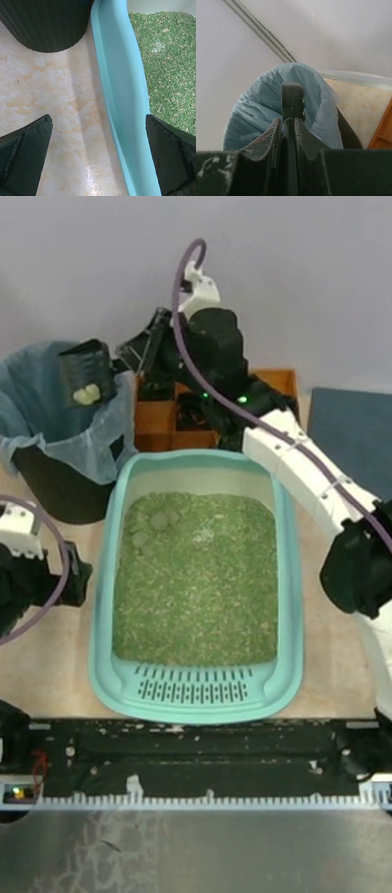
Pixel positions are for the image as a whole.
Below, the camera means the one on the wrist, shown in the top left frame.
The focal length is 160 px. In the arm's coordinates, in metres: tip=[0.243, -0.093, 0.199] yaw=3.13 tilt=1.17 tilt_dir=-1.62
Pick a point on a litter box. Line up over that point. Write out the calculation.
Litter box: at (117, 85)
Spot straight below the gripper: (91, 134)
Gap right in the image ≈ 0.032 m
Gap up in the image ≈ 0.060 m
Image right, in the arm's axes = (cos(yaw), sin(yaw)) = (cos(3.13), sin(3.13)) = (-1.000, 0.012)
Image up, in the arm's axes = (-sin(yaw), cos(yaw)) = (-0.012, -1.000)
Move = gap right × image right + gap up × image up = 0.032 × (-1.000, 0.012) + 0.060 × (-0.012, -1.000) = (-0.033, -0.060) m
New position = tip + move = (0.243, -0.093) + (-0.033, -0.060) = (0.210, -0.153) m
Length of the move = √((-0.033)² + (-0.060)²) = 0.068 m
Lined up already (within 0.02 m)? 0.068 ≥ 0.02, so no
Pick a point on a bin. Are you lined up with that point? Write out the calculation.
Bin: at (43, 20)
Spot straight below the gripper: (91, 134)
Gap right in the image ≈ -0.085 m
Gap up in the image ≈ 0.168 m
Image right, in the arm's axes = (cos(yaw), sin(yaw)) = (cos(3.13), sin(3.13)) = (-1.000, 0.012)
Image up, in the arm's axes = (-sin(yaw), cos(yaw)) = (-0.012, -1.000)
Move = gap right × image right + gap up × image up = -0.085 × (-1.000, 0.012) + 0.168 × (-0.012, -1.000) = (0.083, -0.169) m
New position = tip + move = (0.243, -0.093) + (0.083, -0.169) = (0.326, -0.262) m
Length of the move = √(0.083² + (-0.169)²) = 0.188 m
Lined up (within 0.02 m)? 0.188 ≥ 0.02, so no
